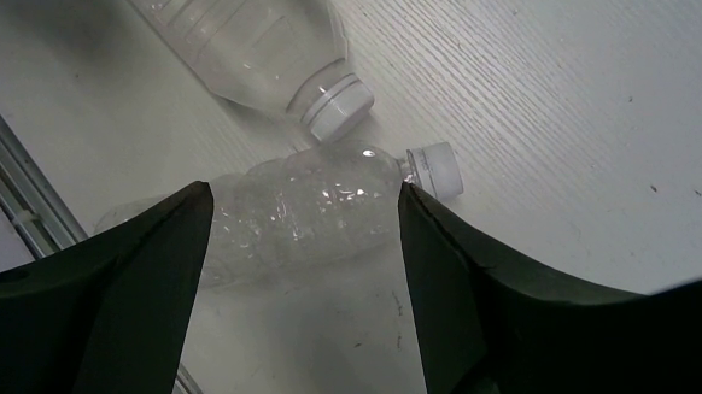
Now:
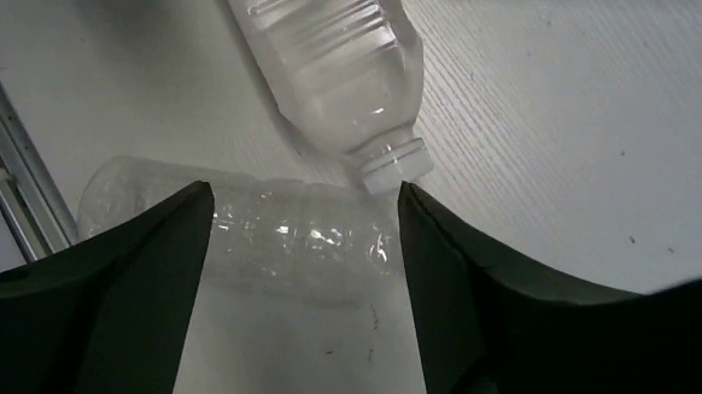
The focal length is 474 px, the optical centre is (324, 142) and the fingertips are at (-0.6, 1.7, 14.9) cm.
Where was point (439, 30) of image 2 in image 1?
[419, 5]
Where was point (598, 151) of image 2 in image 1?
[604, 101]
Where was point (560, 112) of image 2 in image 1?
[557, 67]
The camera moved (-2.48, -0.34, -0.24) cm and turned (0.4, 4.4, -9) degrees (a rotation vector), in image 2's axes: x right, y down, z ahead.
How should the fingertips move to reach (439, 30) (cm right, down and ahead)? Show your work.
Same point in image 1: (419, 5)
Lens distortion: small
Corrected for the turn = (419, 5) rotated by (-0.4, -4.4, 9) degrees = (401, 24)
Parallax in x = 401 - 439 = -38 px
Pixels from centre = 401 - 324 = 77 px
Depth = (focal length × move right - pixels from centre × move ahead) / parallax = (474 × (-2.48) - 77 × (-0.24)) / (-38) = (-1175.52 - (-18.48)) / (-38) = -1157.04 / (-38) = 30.4 cm
Right of the camera = (x - centre x) × depth / focal length = (439 - 324) × 30.4 / 474 = 7.4 cm
Down from the camera = (y - centre y) × depth / focal length = (30 - 142) × 30.4 / 474 = -7.2 cm
Offset = (right, down, depth) - fingertips = (7.4, -7.2, 30.4) - (-0.6, 1.7, 14.9) = (8.0, -8.9, 15.5) cm
Between the fingers? no
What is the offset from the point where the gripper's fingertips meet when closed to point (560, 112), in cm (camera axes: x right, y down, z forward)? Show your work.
Same point in image 1: (557, 67)
Lens distortion: small
Corrected for the turn = (557, 67) rotated by (-0.4, -4.4, 9) degrees = (521, 106)
Parallax in x = 521 - 560 = -39 px
Pixels from centre = 521 - 324 = 197 px
Depth = (focal length × move right - pixels from centre × move ahead) / parallax = (474 × (-2.48) - 197 × (-0.24)) / (-39) = (-1175.52 - (-47.28)) / (-39) = -1128.24 / (-39) = 28.9 cm
Right of the camera = (x - centre x) × depth / focal length = (560 - 324) × 28.9 / 474 = 14.4 cm
Down from the camera = (y - centre y) × depth / focal length = (112 - 142) × 28.9 / 474 = -1.8 cm
Offset = (right, down, depth) - fingertips = (14.4, -1.8, 28.9) - (-0.6, 1.7, 14.9) = (15.0, -3.5, 14.0) cm
Between the fingers? no
